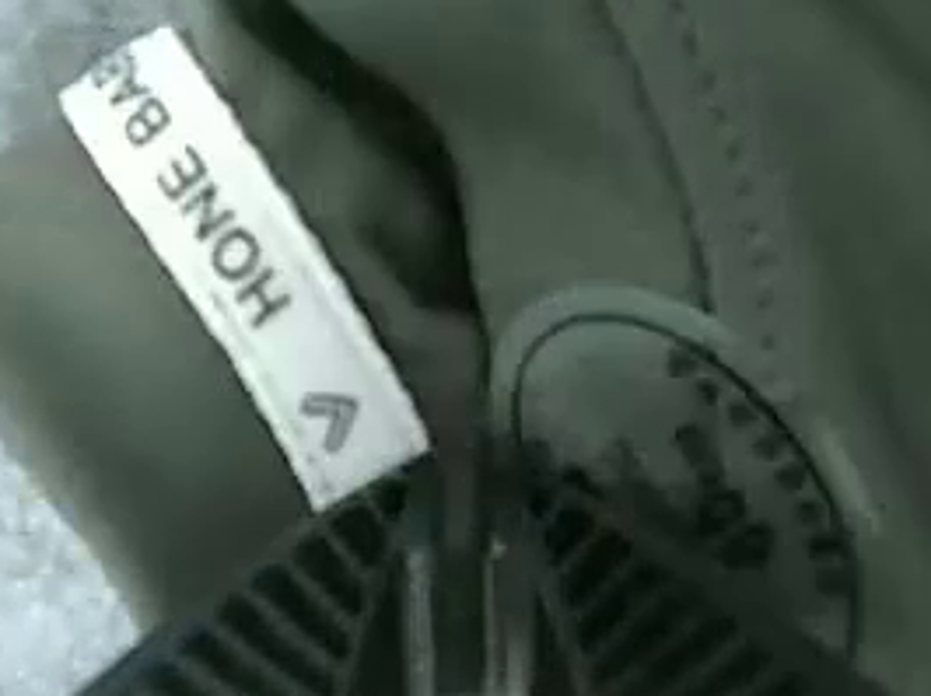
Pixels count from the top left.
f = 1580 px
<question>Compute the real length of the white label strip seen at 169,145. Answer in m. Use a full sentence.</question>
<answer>The true length of the white label strip seen at 169,145, not its pixel size, is 0.040 m.</answer>
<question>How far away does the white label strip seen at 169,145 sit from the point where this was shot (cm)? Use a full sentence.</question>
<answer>The white label strip seen at 169,145 sits 12.7 cm from the camera.</answer>
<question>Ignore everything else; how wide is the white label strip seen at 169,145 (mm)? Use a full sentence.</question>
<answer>Width-wise, the white label strip seen at 169,145 comes in at 11 mm.</answer>
